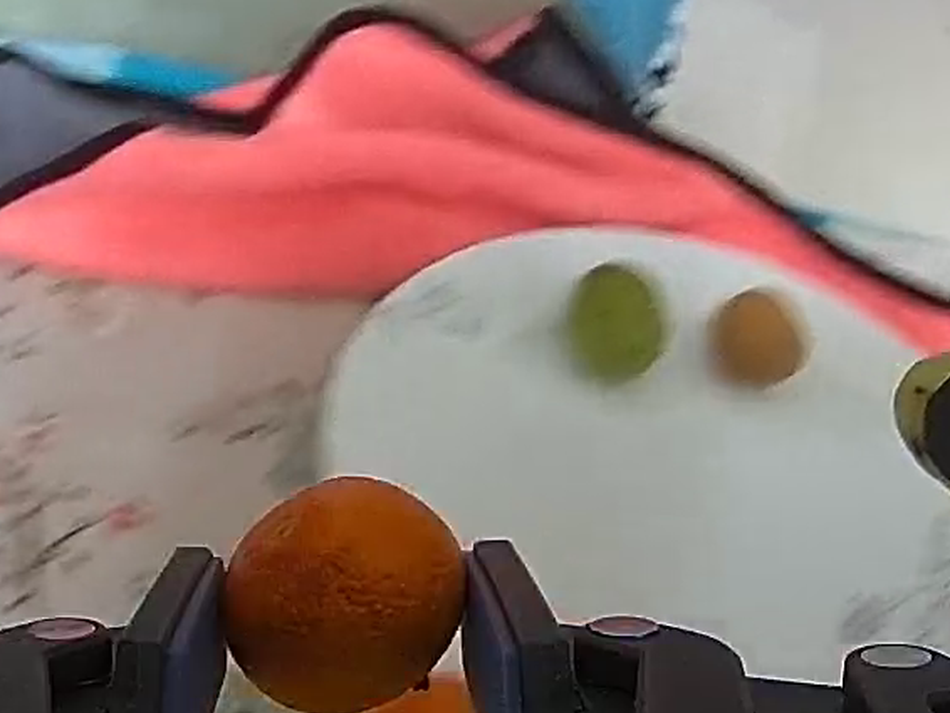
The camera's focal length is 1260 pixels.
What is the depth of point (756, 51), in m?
1.298
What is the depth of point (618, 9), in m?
0.440
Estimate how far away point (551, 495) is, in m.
0.317
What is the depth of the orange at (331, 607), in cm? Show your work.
Physical size ≈ 2.9 cm
Opposite edges: (256, 683), (430, 510)
Size in the image = √((430 − 256)² + (683 − 510)²) = 245 px
Depth = focal length × physical size / size in the image = 1260 × 2.9 / 245 = 14.9 cm
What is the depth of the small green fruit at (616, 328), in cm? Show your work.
Physical size ≈ 3.4 cm
Opposite edges: (616, 264), (616, 383)
Size in the image = 383 − 264 = 119 px
Depth = focal length × physical size / size in the image = 1260 × 3.4 / 119 = 36.0 cm
